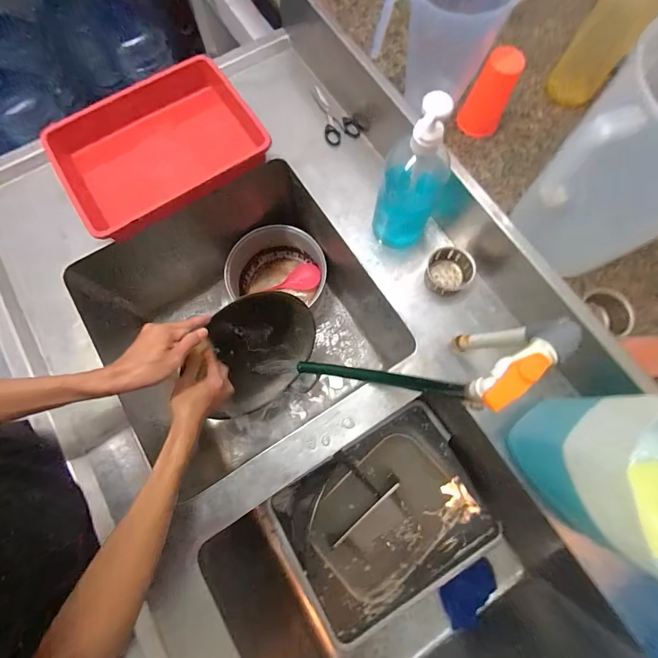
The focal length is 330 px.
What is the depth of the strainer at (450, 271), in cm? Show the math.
Opposite edges: (424, 272), (476, 271)
Real size across the line of sight ≈ 8.5 cm
Apparent size = sqrt((476 - 424)^2 + (272 - 271)^2) = 52 px
Distance = focal length * real size / apparent size = 330 * 8.5 / 52 = 53.9 cm
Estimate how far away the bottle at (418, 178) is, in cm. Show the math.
Opposite edges: (446, 92), (383, 245)
Real size across the line of sight ≈ 23.5 cm
Apparent size = sqrt((446 - 383)^2 + (245 - 92)^2) = 165 px
Distance = focal length * real size / apparent size = 330 * 23.5 / 165 = 47.0 cm
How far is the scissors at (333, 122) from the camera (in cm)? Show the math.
Opposite edges: (314, 86), (340, 145)
Real size across the line of sight ≈ 12.7 cm
Apparent size = sqrt((340 - 314)^2 + (145 - 86)^2) = 64 px
Distance = focal length * real size / apparent size = 330 * 12.7 / 64 = 65.5 cm
